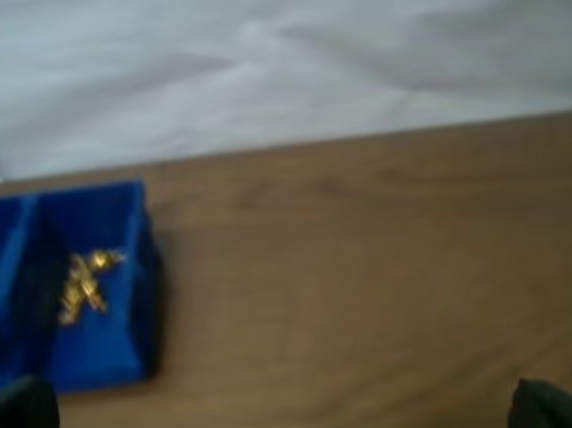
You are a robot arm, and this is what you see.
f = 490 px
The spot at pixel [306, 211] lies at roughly 0.514 metres from the camera.
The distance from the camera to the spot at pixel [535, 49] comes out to 0.549 metres.
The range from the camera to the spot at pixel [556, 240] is 0.467 metres.
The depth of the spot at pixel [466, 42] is 0.530 metres.
